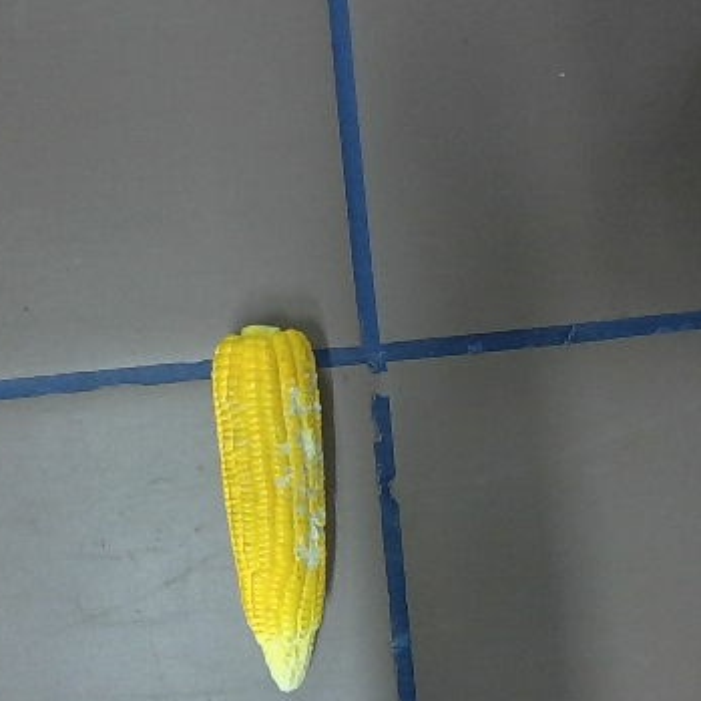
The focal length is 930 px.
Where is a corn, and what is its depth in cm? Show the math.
Pixel: (264, 366)
Endpoints: (258, 325), (299, 686)
Apparent span = √((299 − 258)² + (686 − 325)²) = 363 px
True span ≈ 18.9 cm
Distance = focal length × true span ÷ apparent span = 930 × 18.9 ÷ 363 = 48.4 cm
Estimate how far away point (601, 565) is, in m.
0.507
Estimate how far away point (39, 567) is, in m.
0.496
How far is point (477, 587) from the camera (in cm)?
50.7
